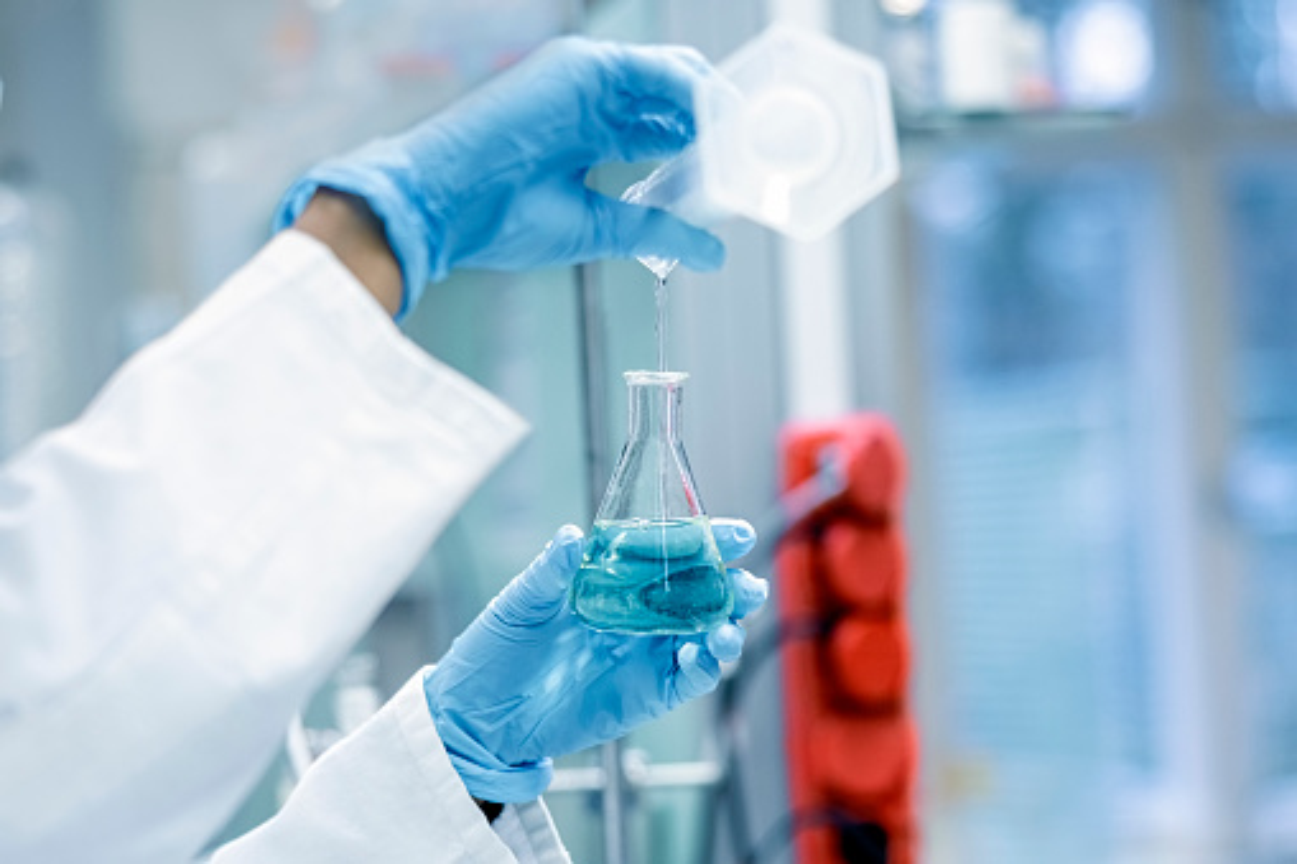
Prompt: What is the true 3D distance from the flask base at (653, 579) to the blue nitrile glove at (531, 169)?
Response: 24.8 cm

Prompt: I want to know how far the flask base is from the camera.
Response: 78.5 cm

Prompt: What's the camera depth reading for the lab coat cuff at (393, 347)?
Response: 97.7 cm

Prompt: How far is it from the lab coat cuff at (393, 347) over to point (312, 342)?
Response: 3.6 cm

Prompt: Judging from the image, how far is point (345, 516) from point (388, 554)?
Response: 2.6 cm

